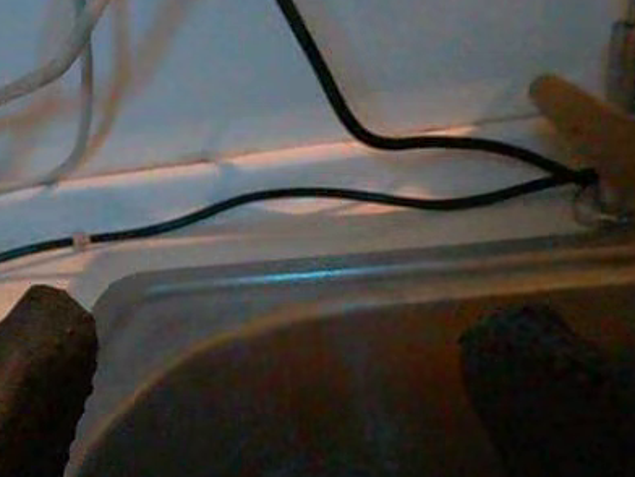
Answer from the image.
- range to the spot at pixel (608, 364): 8 cm.
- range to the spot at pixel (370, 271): 31 cm.
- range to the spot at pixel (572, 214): 33 cm.
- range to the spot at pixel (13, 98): 33 cm.
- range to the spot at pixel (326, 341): 29 cm.
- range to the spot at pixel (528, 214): 34 cm.
